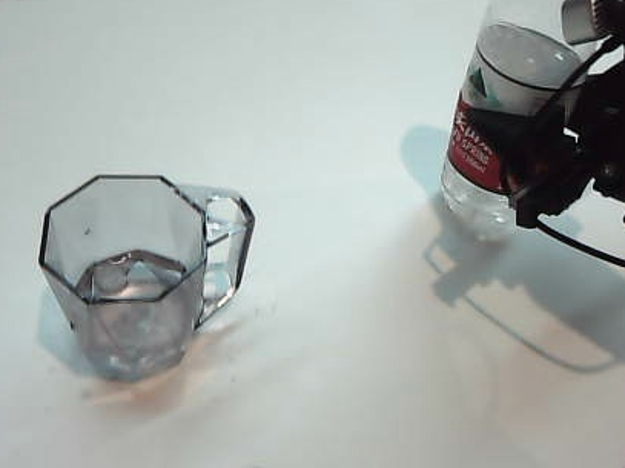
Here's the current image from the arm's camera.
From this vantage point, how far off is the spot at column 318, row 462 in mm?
Approx. 399 mm.
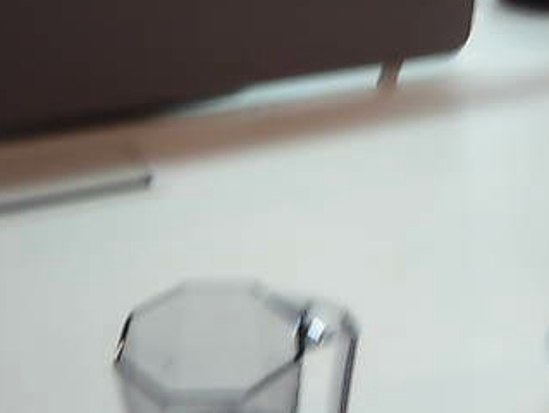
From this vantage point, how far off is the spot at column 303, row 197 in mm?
Approx. 665 mm.
